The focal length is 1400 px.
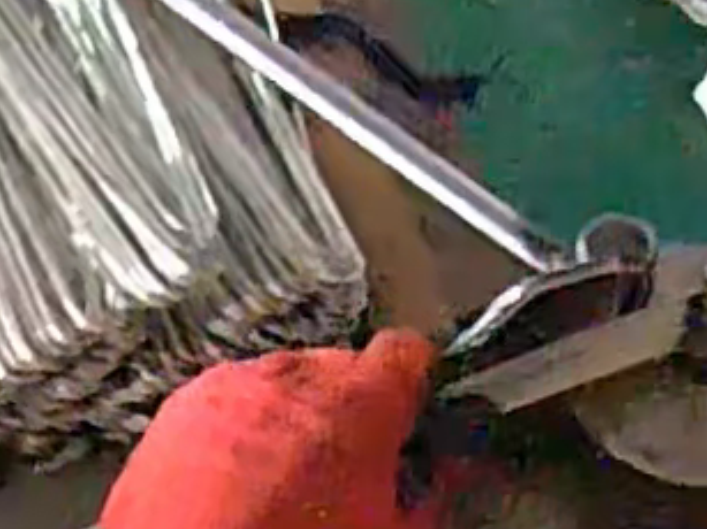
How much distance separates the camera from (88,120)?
0.54 m

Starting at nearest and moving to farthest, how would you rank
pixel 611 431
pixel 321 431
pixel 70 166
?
pixel 321 431
pixel 611 431
pixel 70 166

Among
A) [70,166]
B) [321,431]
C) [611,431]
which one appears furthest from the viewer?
[70,166]

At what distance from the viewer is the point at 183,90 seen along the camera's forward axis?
55.7 cm

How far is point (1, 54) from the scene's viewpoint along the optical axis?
0.57m

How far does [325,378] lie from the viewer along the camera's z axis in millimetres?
404

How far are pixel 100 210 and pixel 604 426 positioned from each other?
0.20m

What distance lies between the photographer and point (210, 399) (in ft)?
1.35

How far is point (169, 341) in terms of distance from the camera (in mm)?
491

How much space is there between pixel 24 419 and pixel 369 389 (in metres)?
0.14

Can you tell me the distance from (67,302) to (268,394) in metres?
0.12

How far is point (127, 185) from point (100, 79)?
0.06 metres

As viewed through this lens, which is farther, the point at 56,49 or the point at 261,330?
the point at 56,49

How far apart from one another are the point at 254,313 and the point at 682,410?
0.15 m

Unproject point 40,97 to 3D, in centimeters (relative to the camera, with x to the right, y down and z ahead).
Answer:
(-12.5, -6.6, 55.2)

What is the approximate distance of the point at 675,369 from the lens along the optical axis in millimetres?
475

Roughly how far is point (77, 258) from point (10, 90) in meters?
0.10

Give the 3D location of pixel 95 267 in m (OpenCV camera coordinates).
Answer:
(-0.092, 0.001, 0.497)

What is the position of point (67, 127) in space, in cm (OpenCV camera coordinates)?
(-11.1, -5.3, 53.9)

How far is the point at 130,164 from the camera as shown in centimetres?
52.0

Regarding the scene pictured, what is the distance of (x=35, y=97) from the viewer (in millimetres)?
552

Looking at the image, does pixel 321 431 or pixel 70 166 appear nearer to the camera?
pixel 321 431
